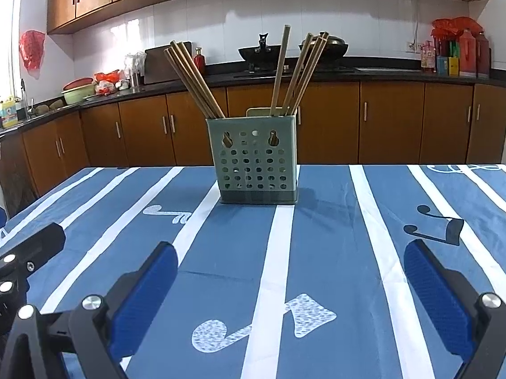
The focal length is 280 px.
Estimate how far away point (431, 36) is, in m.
1.834
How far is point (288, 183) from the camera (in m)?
0.425
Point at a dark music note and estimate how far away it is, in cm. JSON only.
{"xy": [455, 224], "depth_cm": 34.8}
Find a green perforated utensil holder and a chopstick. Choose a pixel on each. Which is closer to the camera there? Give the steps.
Green perforated utensil holder: at (254, 150), depth: about 40.3 cm
Chopstick: at (298, 67), depth: about 32.6 cm
Depths: 32.6 < 40.3
Closer to the camera: chopstick
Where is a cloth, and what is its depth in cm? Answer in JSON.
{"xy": [291, 335], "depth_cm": 21.2}
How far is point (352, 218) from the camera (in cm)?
38.8
